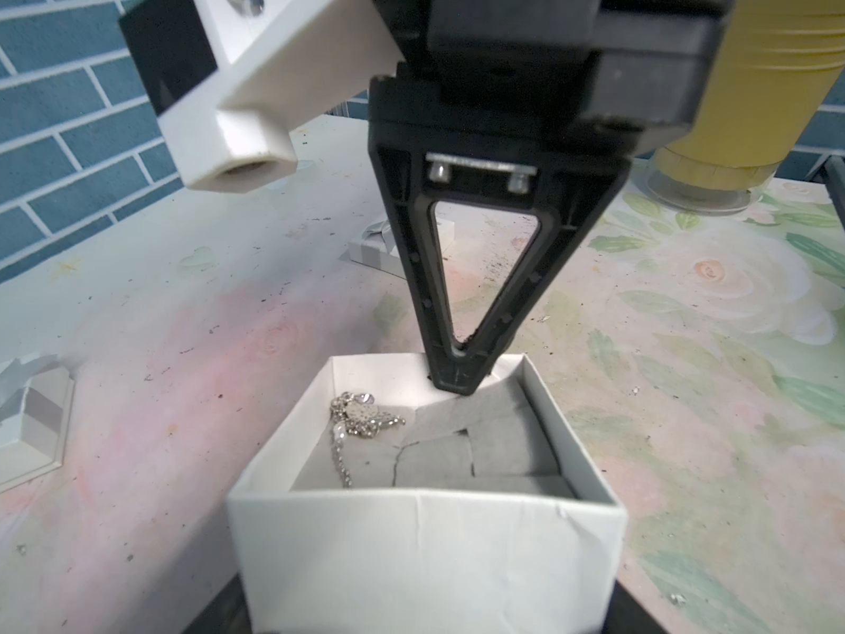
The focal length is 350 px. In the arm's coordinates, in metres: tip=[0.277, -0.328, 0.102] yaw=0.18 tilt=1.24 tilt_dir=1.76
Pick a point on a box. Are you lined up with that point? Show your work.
Box: at (454, 566)
Going straight down, the gripper lands at: (428, 608)
Error right in the image ≈ 0.008 m
Error up in the image ≈ -0.014 m (measured in the arm's xy plane; from this camera angle, the point appears above the landing spot)
Image right, in the arm's axes = (cos(yaw), sin(yaw)) = (cos(0.18), sin(0.18)) = (0.984, 0.179)
Image up, in the arm's axes = (-sin(yaw), cos(yaw)) = (-0.179, 0.984)
Move = error right * image right + error up * image up = 0.008 * (0.984, 0.179) + (-0.014) * (-0.179, 0.984) = (0.010, -0.012) m
Goal = tip + move = (0.277, -0.328) + (0.010, -0.012) = (0.287, -0.340) m
Distance to move = sqrt(0.010^2 + (-0.012)^2) = 0.016 m
Lined up (within 0.02 m)? 0.016 < 0.02, so yes
